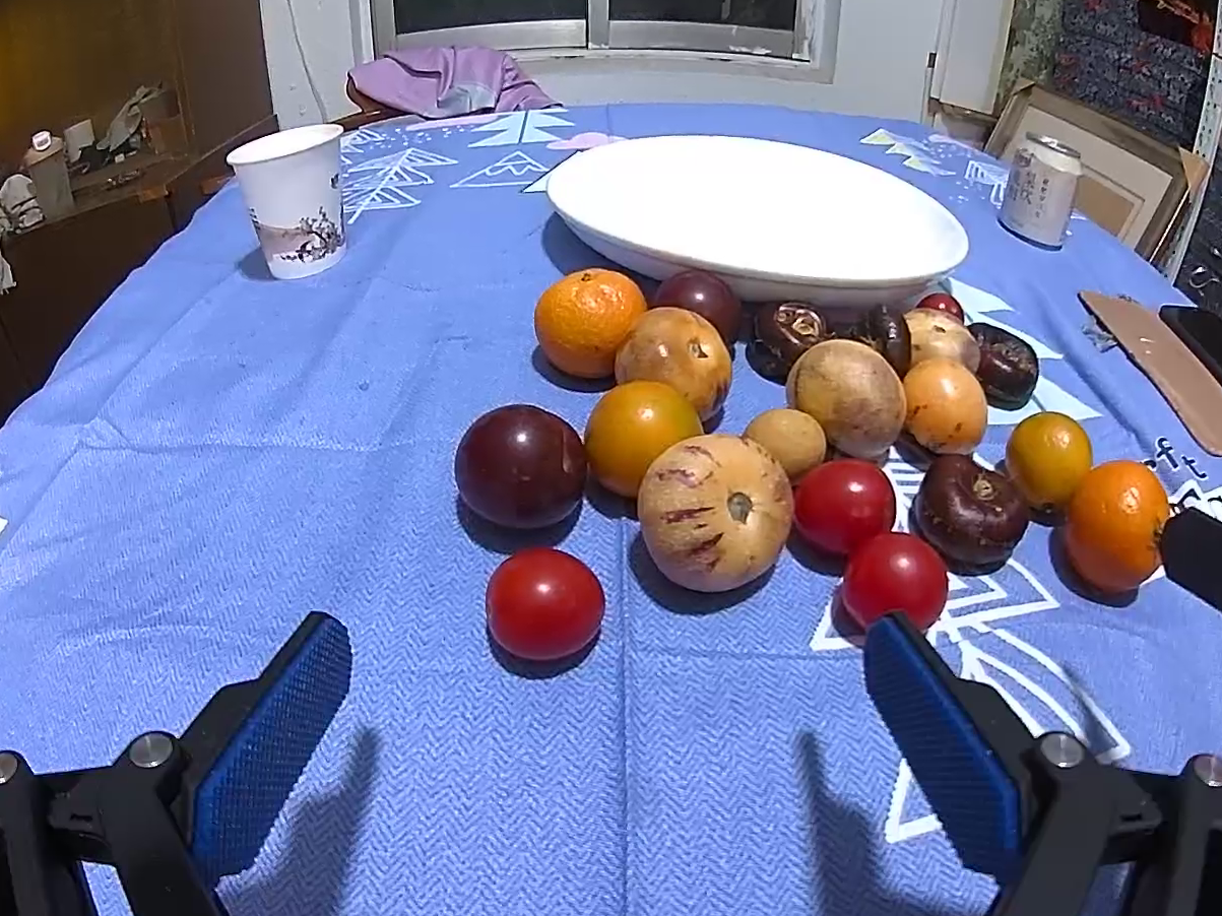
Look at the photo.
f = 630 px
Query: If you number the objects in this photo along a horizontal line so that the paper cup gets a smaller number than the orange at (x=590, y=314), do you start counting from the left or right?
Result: Left.
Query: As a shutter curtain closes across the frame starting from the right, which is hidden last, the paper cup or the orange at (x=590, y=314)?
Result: The paper cup.
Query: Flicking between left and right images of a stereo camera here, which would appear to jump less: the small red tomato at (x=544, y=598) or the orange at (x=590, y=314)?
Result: The orange.
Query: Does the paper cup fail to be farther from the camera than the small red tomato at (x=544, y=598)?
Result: No.
